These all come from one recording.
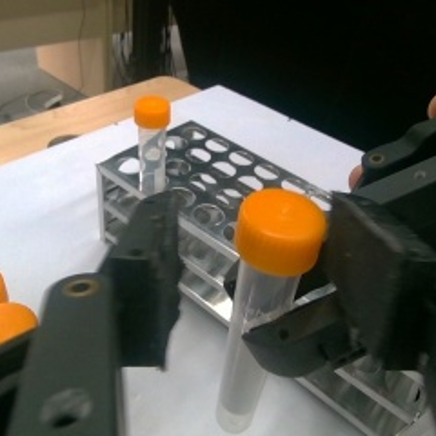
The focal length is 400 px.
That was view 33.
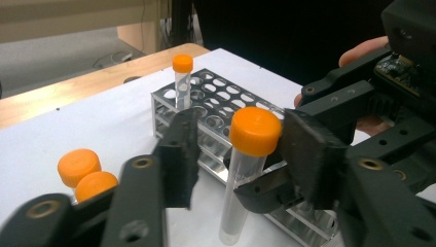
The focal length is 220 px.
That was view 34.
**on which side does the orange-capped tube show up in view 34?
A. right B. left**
B. left

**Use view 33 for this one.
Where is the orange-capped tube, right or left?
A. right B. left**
B. left

